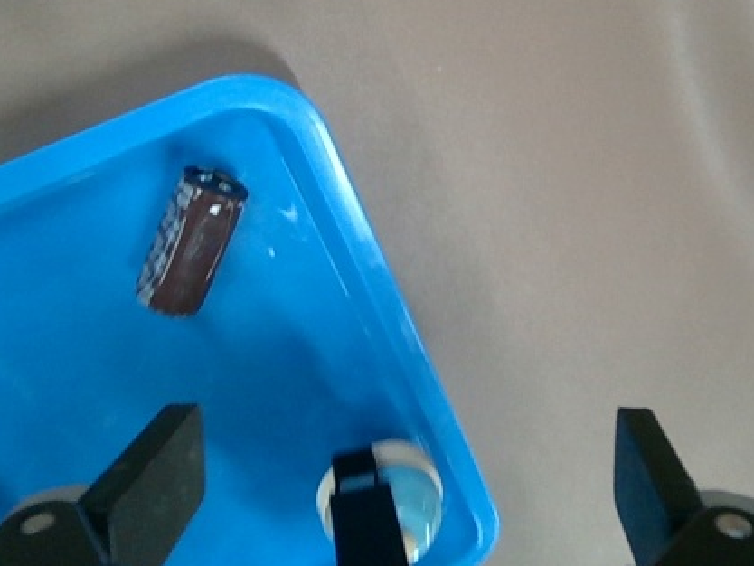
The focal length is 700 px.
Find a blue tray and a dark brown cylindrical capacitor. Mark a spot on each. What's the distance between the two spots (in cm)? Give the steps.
Blue tray: pixel (18, 360), depth ≈ 31.5 cm
Dark brown cylindrical capacitor: pixel (203, 212), depth ≈ 29.0 cm
Offset in the image plane ≈ 11.6 cm
Depth offset = 31.5 - 29.0 = 2.5 cm
Straight-line distance = sqrt(offset in the image plane^2 + depth offset^2) = sqrt(11.6^2 + 2.5^2) = 11.9 cm
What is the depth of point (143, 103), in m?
0.296
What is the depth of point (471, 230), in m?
0.369
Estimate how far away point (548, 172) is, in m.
0.370
